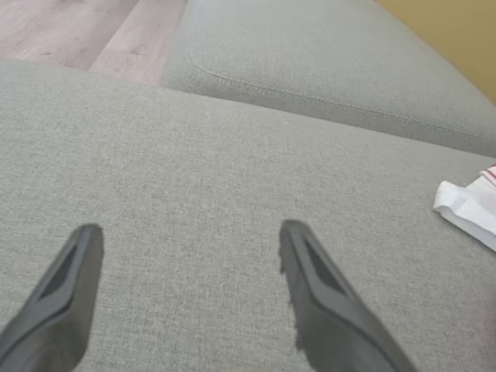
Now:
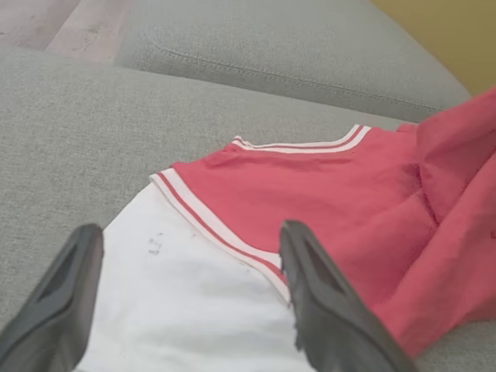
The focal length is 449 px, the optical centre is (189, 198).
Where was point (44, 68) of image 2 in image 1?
[103, 89]
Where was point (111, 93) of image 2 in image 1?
[165, 113]
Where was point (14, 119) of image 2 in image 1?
[81, 135]
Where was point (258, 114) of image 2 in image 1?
[302, 137]
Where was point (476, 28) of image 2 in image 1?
out of view
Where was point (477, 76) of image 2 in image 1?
out of view
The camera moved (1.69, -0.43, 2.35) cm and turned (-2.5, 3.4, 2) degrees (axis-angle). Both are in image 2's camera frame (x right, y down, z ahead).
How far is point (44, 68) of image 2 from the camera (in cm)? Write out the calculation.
Match in image 1: (103, 89)
Lens distortion: small
Without the rotation = (103, 89) rotated by (2.5, -3.4, -2) degrees = (70, 70)
Parallax in x = 70 - 44 = 26 px
Pixels from centre = 70 - 189 = -119 px
Depth = (focal length · move right - pixels from centre · move ahead) / parallax = (449 · 1.69 - (-119) · 2.35) / 26 = (758.81 - (-279.65)) / 26 = 1038.46 / 26 = 39.9 cm
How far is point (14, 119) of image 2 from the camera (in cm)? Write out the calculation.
Match in image 1: (81, 135)
Lens distortion: small
Without the rotation = (81, 135) rotated by (2.5, -3.4, -2) degrees = (49, 118)
Parallax in x = 49 - 14 = 35 px
Pixels from centre = 49 - 189 = -140 px
Depth = (focal length · move right - pixels from centre · move ahead) / parallax = (449 · 1.69 - (-140) · 2.35) / 35 = (758.81 - (-329)) / 35 = 1087.81 / 35 = 31.1 cm
